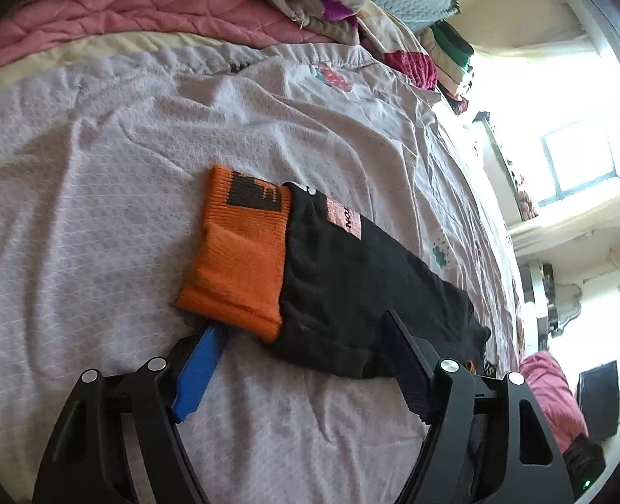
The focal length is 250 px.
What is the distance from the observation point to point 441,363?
7.1 centimetres

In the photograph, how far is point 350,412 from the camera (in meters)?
0.143

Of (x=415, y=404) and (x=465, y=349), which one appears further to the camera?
(x=465, y=349)

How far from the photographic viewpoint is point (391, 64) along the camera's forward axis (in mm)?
445

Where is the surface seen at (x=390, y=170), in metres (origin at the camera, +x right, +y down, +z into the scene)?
(0.084, -0.084, 0.242)

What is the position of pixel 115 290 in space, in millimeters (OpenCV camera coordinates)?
(-78, 16, 79)

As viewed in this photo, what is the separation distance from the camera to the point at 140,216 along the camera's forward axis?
0.094m

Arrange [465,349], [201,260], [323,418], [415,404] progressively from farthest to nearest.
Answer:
[465,349], [323,418], [201,260], [415,404]

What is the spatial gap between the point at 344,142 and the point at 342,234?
8.9 centimetres

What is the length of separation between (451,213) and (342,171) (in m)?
0.314

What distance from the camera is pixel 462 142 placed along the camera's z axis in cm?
98.0

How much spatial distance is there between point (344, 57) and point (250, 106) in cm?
23.9

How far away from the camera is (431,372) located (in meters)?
0.072

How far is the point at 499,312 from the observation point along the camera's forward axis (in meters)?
0.572

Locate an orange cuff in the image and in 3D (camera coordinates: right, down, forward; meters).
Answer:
(237, 253), at (-0.033, 0.000, 0.114)

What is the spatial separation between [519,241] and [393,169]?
3122 mm

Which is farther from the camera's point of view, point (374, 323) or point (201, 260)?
point (374, 323)

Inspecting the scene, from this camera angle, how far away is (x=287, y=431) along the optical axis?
0.361 feet
